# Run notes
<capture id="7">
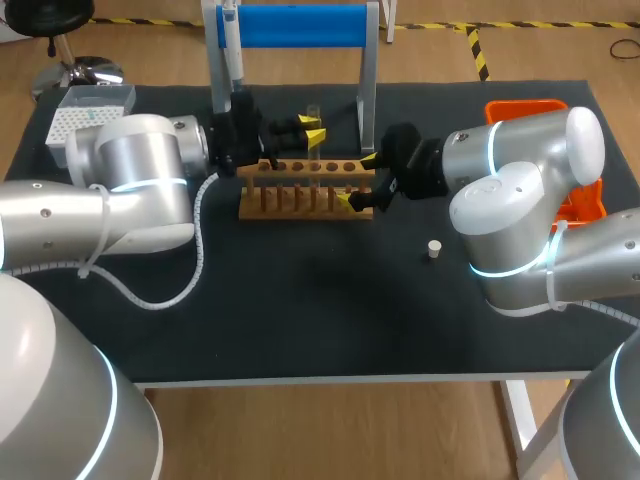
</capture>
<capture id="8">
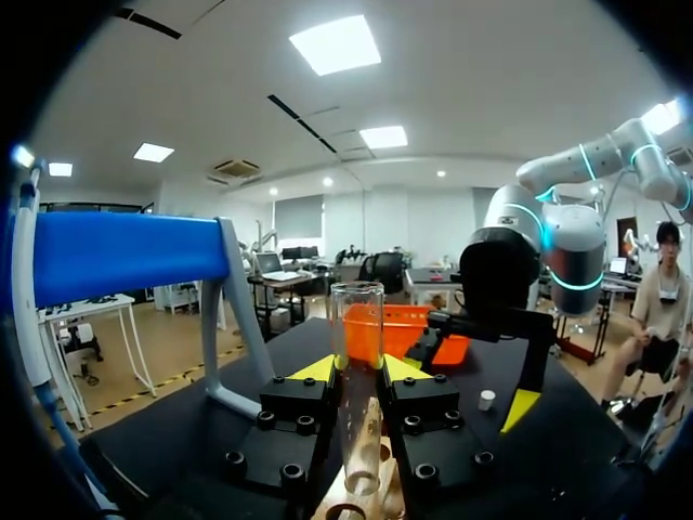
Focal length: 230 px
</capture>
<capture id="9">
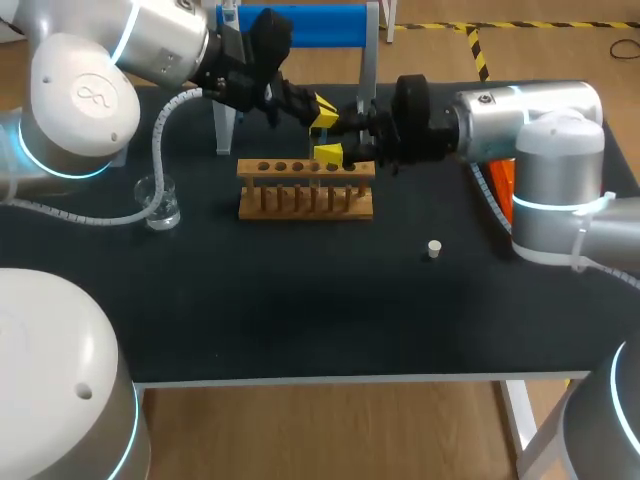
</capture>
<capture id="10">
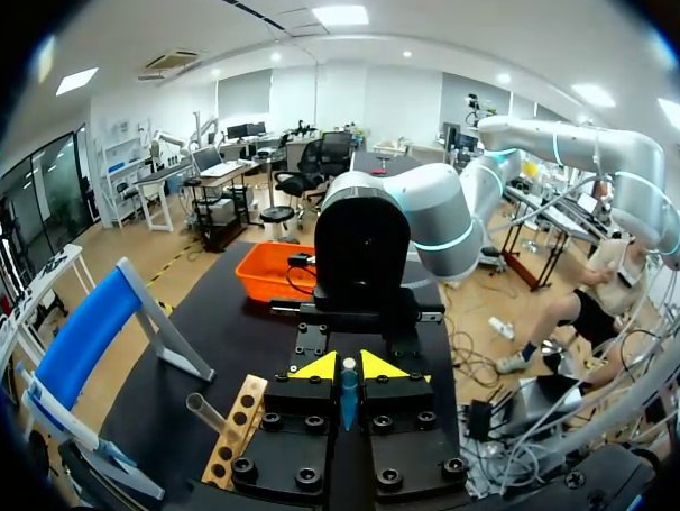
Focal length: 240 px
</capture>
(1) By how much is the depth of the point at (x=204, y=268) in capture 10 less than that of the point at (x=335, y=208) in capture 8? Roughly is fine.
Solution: 12 feet
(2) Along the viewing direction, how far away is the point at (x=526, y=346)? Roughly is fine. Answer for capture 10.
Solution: 3 feet
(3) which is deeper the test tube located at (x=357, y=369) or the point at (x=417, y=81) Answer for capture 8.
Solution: the point at (x=417, y=81)
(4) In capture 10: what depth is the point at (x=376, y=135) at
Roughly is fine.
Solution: 15 feet
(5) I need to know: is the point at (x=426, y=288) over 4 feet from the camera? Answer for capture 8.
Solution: yes
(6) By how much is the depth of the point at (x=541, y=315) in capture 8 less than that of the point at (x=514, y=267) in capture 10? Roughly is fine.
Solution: 6 feet
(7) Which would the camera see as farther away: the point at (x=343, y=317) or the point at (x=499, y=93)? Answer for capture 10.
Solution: the point at (x=499, y=93)
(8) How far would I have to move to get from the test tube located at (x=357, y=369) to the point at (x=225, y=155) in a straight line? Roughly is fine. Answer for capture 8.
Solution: 13 feet
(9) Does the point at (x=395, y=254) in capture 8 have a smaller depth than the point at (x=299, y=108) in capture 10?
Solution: yes
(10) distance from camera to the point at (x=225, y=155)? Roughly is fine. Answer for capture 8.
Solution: 9 feet
